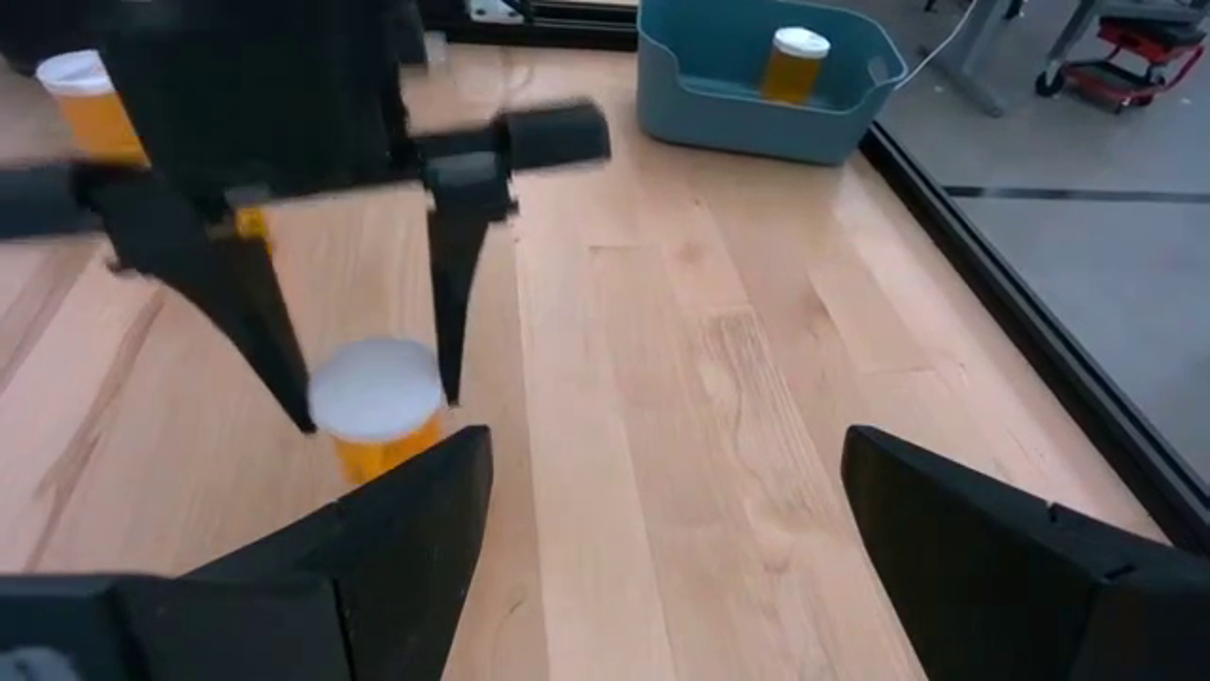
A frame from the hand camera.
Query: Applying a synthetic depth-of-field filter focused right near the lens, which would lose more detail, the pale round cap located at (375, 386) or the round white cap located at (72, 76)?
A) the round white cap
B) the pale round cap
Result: A
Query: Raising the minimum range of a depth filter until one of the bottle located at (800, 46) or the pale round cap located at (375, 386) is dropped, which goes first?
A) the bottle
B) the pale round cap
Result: B
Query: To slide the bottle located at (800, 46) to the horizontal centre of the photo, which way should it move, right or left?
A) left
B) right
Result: A
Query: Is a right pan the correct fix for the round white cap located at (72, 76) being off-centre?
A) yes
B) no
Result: B
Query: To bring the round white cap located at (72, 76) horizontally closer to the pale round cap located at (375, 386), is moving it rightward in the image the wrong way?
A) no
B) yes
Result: A
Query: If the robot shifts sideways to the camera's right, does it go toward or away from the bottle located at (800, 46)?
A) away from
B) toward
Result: B
